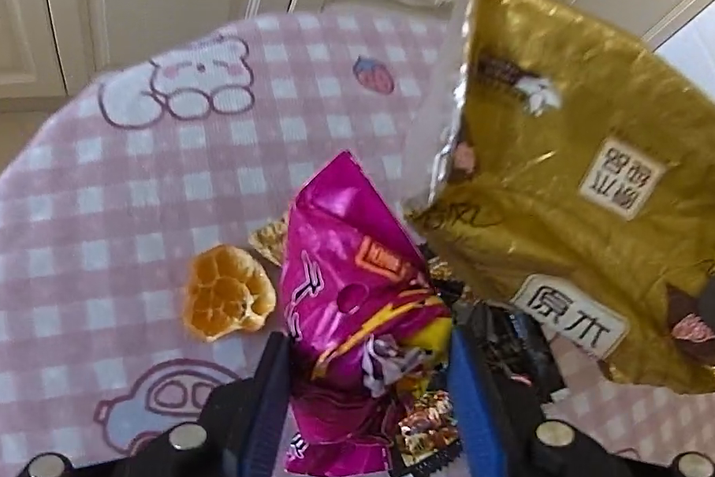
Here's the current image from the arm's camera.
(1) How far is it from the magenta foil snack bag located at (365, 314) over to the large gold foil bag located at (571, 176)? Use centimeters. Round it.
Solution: Roughly 7 centimeters
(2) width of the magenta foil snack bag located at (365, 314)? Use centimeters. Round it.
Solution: Roughly 4 centimeters
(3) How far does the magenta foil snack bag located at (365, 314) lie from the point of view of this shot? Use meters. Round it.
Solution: Roughly 0.11 meters
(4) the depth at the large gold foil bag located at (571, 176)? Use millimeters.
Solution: Roughly 129 millimeters
